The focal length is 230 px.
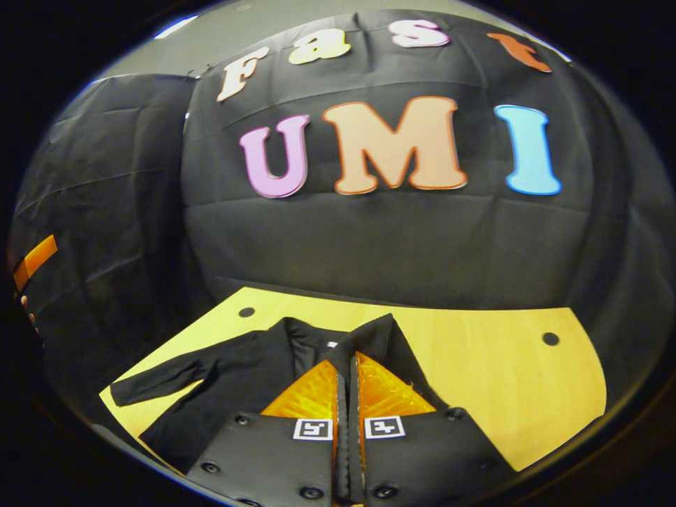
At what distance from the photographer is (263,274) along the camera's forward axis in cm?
87.8

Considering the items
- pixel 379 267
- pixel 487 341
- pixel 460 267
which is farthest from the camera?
pixel 379 267

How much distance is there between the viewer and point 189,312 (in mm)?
984

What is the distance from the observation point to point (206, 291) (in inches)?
42.85

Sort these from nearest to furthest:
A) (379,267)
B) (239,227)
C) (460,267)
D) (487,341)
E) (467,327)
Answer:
(487,341) → (467,327) → (460,267) → (379,267) → (239,227)

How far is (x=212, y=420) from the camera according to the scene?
0.238 meters

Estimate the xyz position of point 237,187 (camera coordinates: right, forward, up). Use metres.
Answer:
(-0.368, 0.775, 0.284)

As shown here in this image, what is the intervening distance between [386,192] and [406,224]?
0.116m

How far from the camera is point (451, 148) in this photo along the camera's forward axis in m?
0.499

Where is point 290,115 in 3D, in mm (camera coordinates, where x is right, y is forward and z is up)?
(-152, 617, 509)

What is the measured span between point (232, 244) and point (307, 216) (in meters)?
0.376

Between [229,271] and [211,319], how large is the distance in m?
0.404

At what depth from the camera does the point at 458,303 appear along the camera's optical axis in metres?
0.643

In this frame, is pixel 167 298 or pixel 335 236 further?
pixel 167 298

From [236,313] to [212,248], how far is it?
0.476m

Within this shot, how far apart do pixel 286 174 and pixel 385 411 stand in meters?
0.744

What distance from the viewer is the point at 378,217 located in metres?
0.645

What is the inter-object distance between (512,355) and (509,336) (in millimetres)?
72

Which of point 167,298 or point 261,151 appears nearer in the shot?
point 261,151

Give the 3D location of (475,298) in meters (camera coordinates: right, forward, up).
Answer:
(0.427, 0.616, -0.149)

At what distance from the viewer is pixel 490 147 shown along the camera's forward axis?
0.457 meters

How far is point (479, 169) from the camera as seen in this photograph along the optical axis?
0.493 m
